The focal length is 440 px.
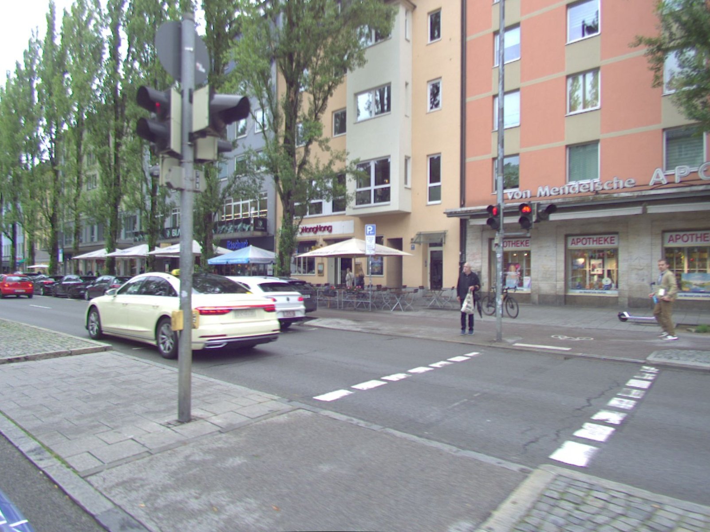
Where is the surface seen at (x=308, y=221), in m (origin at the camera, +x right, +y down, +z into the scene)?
(-3.03, -2.78, 28.62)

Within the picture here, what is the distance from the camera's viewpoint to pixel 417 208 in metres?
23.5

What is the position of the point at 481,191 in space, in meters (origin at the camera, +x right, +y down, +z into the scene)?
(5.93, -3.43, 21.19)

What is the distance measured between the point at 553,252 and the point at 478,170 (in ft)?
16.7

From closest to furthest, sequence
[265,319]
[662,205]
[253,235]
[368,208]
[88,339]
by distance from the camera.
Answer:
[265,319] → [88,339] → [662,205] → [368,208] → [253,235]

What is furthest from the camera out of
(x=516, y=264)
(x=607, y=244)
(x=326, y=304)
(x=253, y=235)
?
(x=253, y=235)

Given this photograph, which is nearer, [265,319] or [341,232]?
[265,319]

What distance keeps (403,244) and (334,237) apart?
4.28 meters

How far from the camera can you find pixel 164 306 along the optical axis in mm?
7457

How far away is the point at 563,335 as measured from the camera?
11087 mm

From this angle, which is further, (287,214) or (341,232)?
(341,232)

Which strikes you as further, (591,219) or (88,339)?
(591,219)

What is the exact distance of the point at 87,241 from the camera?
5188 centimetres

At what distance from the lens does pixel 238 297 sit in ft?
22.8

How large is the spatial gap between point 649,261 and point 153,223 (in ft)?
94.2

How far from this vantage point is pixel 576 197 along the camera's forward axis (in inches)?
667

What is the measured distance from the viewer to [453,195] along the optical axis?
22236mm

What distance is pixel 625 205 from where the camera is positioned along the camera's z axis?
53.8 ft

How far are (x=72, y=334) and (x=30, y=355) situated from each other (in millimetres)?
3403

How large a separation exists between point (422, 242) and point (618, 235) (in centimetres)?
827

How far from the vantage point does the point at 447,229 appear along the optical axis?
22382 millimetres

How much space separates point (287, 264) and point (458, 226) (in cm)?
861

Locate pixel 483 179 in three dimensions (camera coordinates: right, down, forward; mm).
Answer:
(6033, -3951, 21092)
